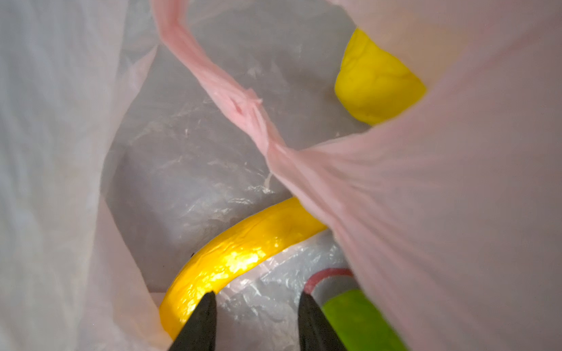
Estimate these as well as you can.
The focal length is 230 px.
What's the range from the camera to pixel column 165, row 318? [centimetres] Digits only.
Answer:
13.6
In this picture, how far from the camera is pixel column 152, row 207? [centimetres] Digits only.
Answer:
17.6
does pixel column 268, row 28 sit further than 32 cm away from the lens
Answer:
no
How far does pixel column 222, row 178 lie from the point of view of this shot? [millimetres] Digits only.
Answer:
174
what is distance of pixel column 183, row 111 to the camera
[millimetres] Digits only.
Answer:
176
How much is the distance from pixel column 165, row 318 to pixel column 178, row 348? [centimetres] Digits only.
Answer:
8.8
